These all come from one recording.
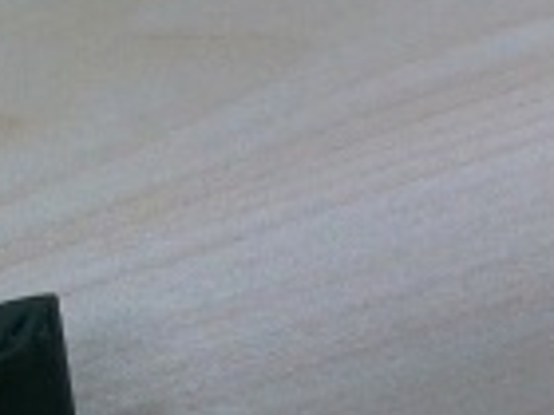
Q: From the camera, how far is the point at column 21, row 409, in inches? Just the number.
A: 3.1
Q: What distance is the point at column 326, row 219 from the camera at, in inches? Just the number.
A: 4.4
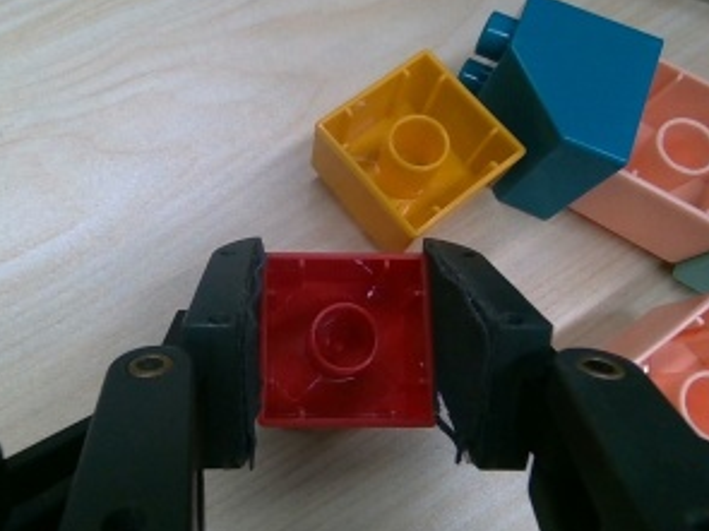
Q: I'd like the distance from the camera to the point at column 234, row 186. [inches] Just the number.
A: 5.0
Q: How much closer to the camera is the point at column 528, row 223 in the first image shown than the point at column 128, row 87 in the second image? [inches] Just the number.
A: 0.9
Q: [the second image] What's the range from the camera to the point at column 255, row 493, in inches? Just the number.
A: 4.3
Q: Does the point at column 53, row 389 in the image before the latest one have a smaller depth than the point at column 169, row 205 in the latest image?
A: yes
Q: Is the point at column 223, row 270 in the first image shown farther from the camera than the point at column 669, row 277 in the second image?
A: no
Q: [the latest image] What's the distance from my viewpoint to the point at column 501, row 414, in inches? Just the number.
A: 3.0
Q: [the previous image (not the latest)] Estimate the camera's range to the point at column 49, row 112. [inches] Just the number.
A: 5.1
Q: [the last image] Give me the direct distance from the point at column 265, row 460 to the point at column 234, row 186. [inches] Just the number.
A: 2.5
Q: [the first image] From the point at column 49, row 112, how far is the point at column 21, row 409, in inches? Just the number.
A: 2.3
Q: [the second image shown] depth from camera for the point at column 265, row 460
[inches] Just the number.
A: 4.4
